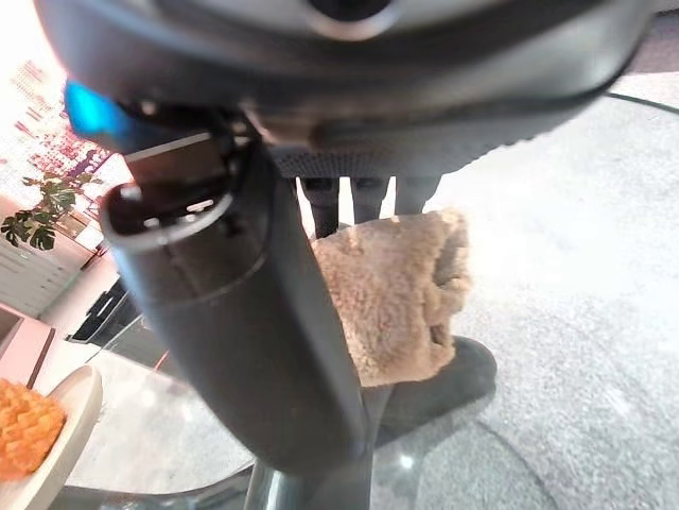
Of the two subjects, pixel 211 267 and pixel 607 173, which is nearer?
pixel 211 267

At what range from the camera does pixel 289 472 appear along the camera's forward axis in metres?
0.101

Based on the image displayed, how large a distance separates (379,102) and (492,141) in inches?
1.07

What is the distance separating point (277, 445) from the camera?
0.092 metres

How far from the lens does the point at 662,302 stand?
404 millimetres

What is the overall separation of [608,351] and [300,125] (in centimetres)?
52.1

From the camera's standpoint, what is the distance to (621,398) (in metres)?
0.376

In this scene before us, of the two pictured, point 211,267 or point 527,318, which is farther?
point 527,318

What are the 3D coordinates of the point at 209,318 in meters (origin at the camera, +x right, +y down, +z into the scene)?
(-0.026, 0.011, 0.066)

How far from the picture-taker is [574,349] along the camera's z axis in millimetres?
435

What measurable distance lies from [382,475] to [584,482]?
261 millimetres

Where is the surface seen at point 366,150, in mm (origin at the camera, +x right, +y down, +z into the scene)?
(6, -24, 67)

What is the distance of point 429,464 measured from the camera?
46.3 centimetres

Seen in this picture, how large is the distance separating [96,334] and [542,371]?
89.2 cm

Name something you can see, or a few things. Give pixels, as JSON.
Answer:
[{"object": "cloth", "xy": [393, 292]}]

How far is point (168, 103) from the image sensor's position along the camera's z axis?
5.1 cm

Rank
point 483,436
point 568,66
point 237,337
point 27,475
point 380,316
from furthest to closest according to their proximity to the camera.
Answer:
point 483,436 > point 27,475 > point 380,316 > point 237,337 > point 568,66

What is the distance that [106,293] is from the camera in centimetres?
90.2
